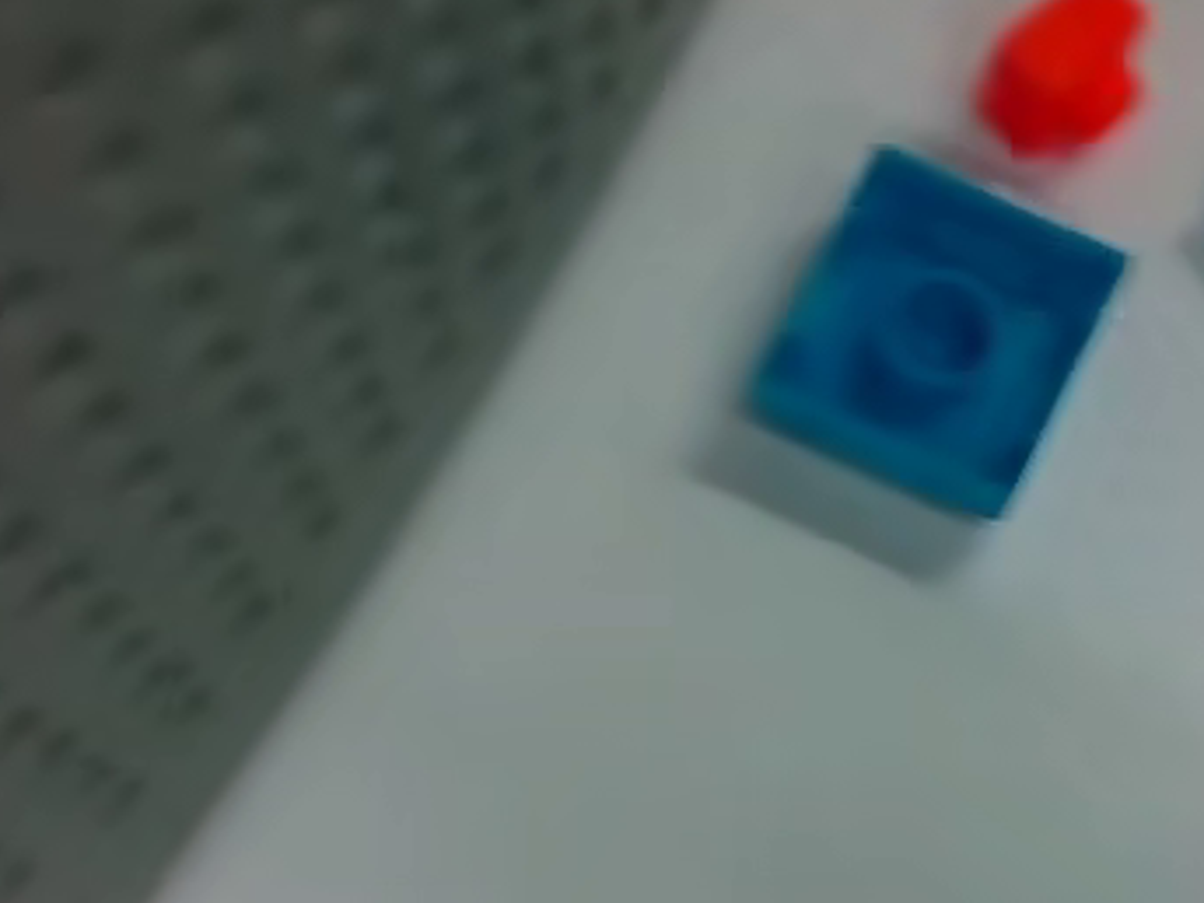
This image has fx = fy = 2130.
**With y measured upward from the image's bottom edge, which of the blue block seen at (946, 309) or the dark red block seen at (1062, 78) comes first when sorting by y descending?**
the dark red block

**Turn the image a quarter turn counterclockwise. Which of the blue block seen at (946, 309) or the dark red block seen at (1062, 78) would then be further left?**
the dark red block

